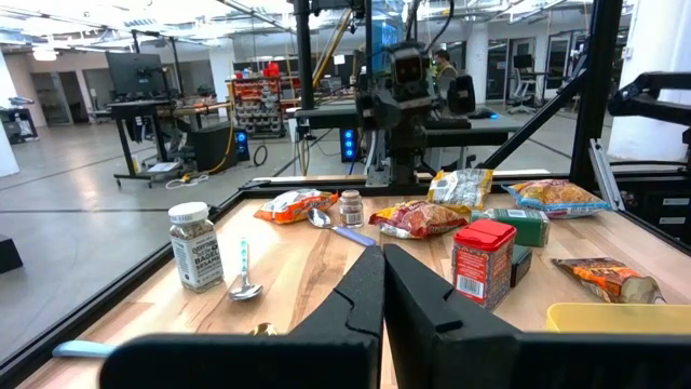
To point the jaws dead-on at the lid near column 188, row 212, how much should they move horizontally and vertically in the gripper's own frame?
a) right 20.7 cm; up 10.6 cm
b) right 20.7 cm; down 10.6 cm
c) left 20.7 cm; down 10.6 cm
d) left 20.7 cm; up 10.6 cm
c
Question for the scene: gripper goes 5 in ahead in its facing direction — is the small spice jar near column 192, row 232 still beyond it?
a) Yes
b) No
a
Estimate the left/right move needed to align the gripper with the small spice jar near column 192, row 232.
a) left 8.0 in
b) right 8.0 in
a
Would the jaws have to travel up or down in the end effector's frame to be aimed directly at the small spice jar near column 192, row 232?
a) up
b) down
b
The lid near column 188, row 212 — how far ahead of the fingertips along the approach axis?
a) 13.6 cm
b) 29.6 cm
b
